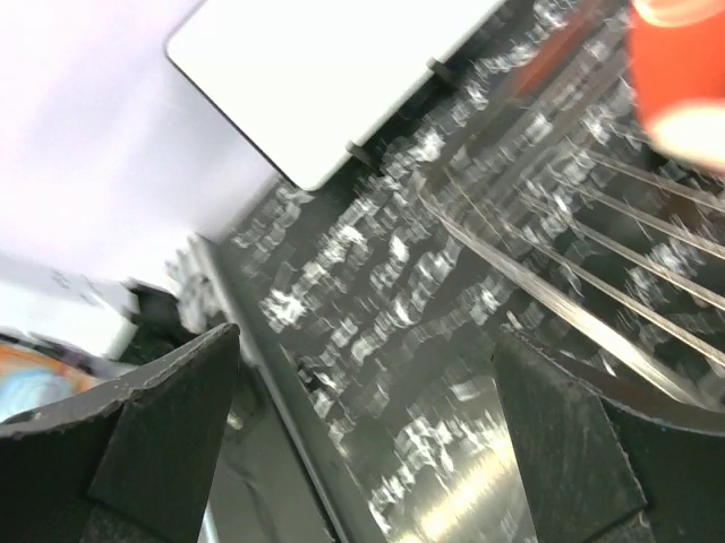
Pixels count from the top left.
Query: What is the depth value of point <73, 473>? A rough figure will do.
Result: Somewhere near 7 cm.
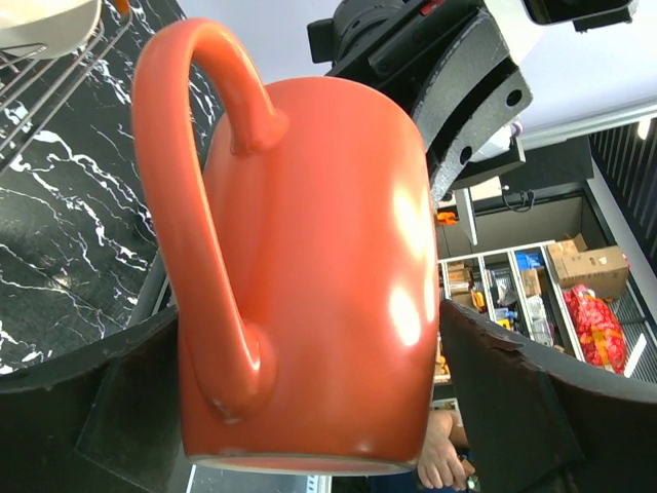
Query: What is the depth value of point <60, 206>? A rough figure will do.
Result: Somewhere near 39 cm.
